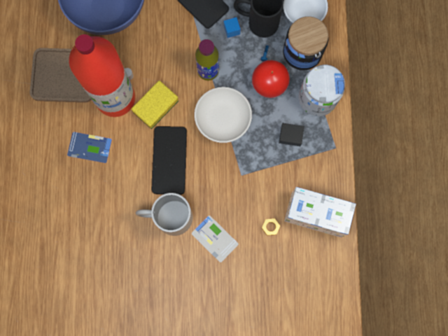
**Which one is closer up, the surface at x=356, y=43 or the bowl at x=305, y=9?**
bowl at x=305, y=9

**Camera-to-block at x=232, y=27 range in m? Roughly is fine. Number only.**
1.4

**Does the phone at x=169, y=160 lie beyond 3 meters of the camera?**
No

